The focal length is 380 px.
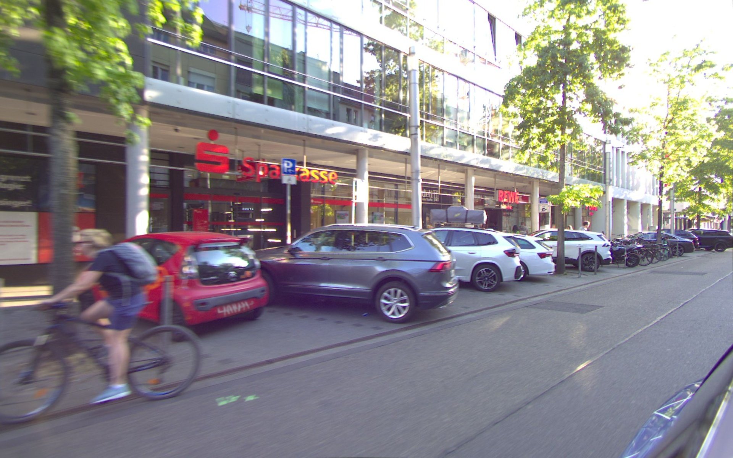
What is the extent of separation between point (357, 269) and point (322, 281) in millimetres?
736

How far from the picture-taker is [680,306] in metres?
7.43

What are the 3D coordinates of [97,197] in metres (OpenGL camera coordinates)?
(-7.21, 0.72, -10.33)

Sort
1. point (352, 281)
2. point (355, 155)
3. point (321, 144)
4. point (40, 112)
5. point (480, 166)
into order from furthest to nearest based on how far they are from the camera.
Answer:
1. point (480, 166)
2. point (355, 155)
3. point (321, 144)
4. point (40, 112)
5. point (352, 281)

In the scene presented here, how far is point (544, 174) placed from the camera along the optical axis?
20.5 metres

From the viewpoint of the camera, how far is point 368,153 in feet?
44.9

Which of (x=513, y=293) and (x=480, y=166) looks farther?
(x=480, y=166)

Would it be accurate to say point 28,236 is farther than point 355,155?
No

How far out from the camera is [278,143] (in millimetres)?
11616

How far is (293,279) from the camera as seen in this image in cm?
726

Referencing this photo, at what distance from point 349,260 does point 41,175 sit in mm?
8542

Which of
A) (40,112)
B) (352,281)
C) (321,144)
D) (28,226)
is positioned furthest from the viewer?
(321,144)

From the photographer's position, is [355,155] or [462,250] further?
[355,155]

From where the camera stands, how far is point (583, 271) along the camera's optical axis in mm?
13555

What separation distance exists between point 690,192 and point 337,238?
37942 mm

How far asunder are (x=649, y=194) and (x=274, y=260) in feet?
125

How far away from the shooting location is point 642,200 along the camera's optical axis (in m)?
32.4

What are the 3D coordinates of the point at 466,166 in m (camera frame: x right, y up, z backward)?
(4.69, 2.49, -16.99)

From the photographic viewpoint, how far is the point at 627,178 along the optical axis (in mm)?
29909

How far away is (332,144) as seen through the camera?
1246 cm

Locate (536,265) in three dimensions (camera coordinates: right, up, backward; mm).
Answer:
(5359, -1188, -11623)

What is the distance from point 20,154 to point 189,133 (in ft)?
12.8

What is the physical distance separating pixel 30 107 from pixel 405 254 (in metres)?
8.52
